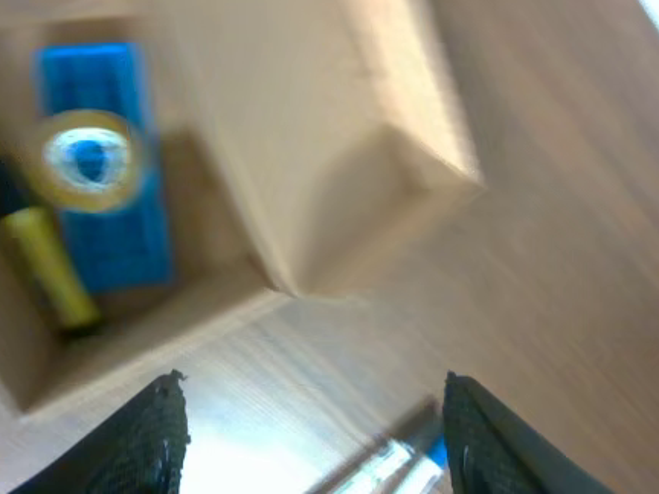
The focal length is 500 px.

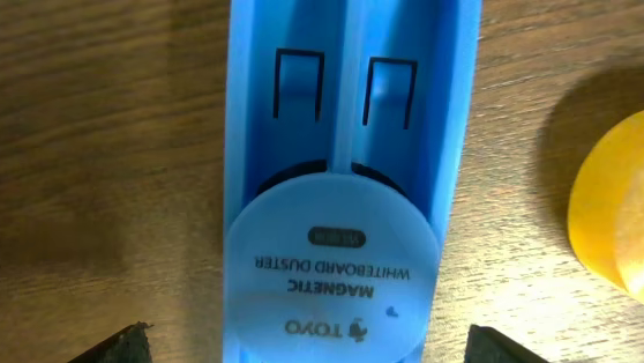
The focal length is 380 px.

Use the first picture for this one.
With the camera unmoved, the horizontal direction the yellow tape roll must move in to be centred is right.
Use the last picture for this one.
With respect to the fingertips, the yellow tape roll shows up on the right side of the frame.
